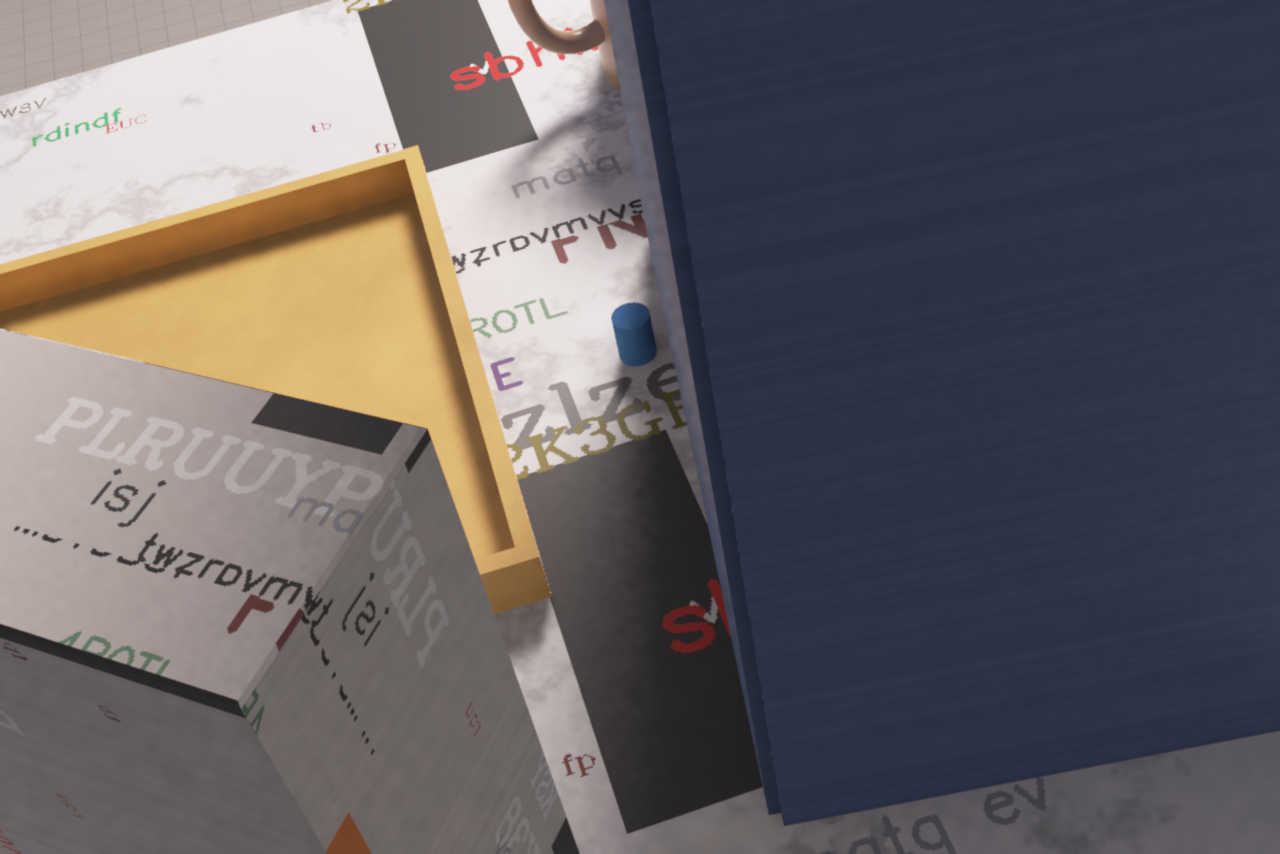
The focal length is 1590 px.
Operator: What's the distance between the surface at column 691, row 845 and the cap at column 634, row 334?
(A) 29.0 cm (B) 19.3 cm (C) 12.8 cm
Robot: (B)
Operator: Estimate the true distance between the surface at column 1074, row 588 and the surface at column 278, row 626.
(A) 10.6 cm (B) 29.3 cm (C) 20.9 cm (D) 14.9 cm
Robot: (C)
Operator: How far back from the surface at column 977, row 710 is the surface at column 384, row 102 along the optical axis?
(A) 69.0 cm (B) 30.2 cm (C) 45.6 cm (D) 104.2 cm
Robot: (B)
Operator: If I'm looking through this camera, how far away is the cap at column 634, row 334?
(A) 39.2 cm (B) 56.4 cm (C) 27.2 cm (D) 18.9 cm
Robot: (B)
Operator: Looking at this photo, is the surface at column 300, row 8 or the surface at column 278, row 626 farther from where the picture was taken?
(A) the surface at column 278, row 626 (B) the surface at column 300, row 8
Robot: (B)
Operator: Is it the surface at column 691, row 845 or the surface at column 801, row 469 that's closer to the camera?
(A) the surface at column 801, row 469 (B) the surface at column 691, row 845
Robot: (A)
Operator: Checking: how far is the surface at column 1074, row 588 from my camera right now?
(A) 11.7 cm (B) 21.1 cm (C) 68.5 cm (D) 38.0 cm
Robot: (D)
